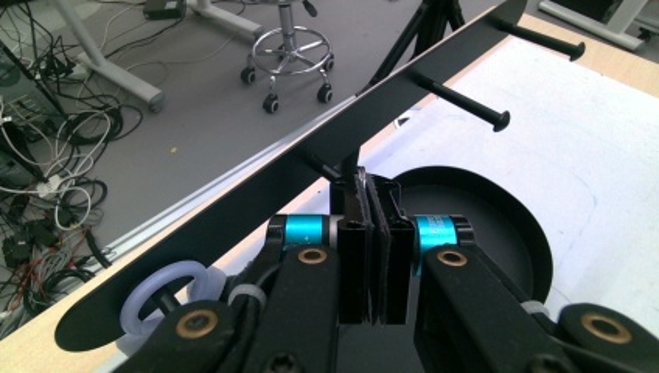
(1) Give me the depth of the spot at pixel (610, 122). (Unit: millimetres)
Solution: It's 393 mm away.
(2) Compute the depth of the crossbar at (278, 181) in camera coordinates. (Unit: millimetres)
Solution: It's 117 mm away.
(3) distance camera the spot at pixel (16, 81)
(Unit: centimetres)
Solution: 110.4 cm or so.
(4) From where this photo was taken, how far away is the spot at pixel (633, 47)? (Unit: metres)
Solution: I'd estimate 1.602 m.
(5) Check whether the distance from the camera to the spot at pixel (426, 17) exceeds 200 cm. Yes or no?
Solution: no
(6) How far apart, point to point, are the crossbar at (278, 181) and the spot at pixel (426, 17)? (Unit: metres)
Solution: Somewhere around 1.290 m.
